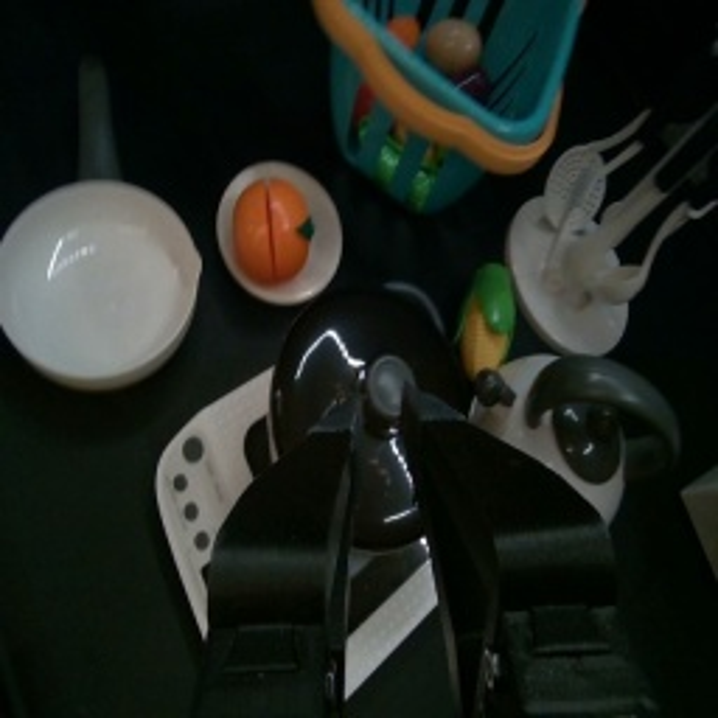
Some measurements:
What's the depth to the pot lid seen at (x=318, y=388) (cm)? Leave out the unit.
23.4

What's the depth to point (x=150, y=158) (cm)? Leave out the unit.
36.3

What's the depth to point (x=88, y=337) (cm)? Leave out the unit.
29.6

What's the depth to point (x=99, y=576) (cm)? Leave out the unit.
26.2

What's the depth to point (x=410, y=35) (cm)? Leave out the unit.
46.8

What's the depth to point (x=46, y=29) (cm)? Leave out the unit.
37.6

